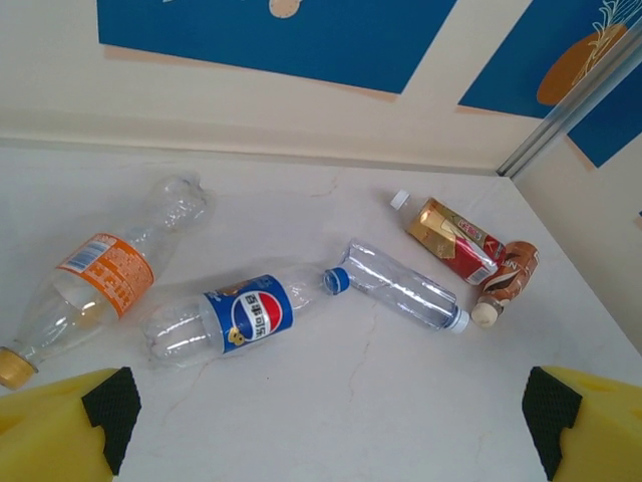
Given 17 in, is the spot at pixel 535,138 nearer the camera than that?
nope

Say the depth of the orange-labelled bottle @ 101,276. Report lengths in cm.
The camera is 33.2 cm from the orange-labelled bottle @ 101,276.

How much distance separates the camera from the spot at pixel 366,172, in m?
0.678 m or so.

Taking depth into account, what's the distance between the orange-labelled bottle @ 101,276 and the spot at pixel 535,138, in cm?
84.5 cm or so.

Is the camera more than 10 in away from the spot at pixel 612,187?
yep

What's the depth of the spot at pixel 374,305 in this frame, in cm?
The spot at pixel 374,305 sits about 51.0 cm away.

